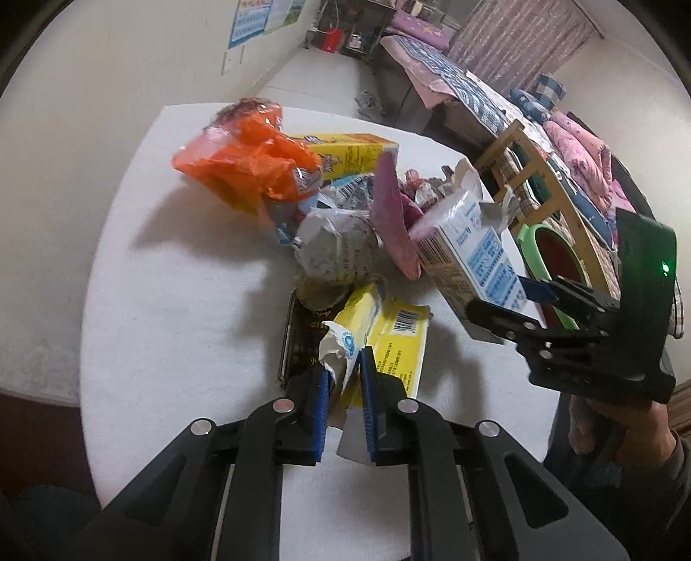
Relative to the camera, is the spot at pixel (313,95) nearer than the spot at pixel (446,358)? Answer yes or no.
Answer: No
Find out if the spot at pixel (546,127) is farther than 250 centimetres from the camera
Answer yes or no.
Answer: No
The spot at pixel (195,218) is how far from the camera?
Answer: I'd say 19.7 centimetres.
